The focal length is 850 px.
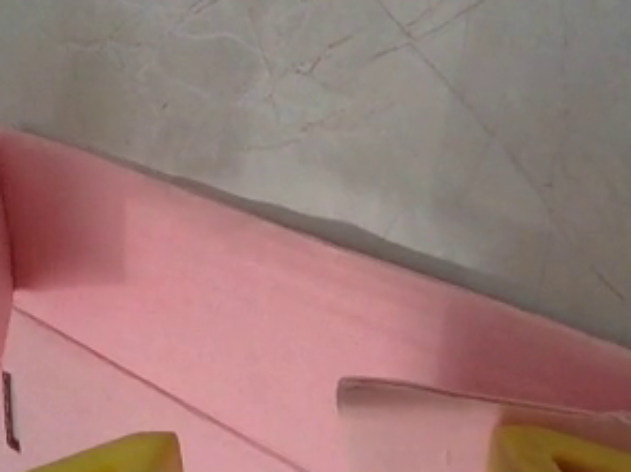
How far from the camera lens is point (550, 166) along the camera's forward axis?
98mm

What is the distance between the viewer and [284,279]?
12.9 cm

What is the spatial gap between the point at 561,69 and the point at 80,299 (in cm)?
10.7

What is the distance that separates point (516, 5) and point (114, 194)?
0.083 m

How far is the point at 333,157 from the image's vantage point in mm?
117

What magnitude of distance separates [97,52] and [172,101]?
0.78 inches

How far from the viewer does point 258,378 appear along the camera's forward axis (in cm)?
13.9

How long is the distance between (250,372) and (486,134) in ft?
0.198

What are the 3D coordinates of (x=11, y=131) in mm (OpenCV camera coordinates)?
(-60, -21, 166)

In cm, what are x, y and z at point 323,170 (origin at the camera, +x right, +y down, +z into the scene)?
(0.1, -0.9, 11.9)

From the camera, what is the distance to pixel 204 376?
0.485ft

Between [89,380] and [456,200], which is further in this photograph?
[89,380]

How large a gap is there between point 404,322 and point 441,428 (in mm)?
15

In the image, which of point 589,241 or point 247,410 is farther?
point 247,410

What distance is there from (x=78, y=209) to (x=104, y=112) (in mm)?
21

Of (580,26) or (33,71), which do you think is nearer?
(580,26)

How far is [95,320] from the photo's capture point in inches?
6.47

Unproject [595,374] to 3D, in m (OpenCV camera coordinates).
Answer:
(0.033, 0.016, 0.100)

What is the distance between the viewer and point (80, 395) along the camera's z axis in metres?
0.175

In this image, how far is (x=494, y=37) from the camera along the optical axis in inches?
3.83

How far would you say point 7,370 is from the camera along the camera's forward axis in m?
0.192

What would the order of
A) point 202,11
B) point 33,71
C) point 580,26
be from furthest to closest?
point 33,71
point 202,11
point 580,26

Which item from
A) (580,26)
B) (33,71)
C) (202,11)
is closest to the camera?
(580,26)
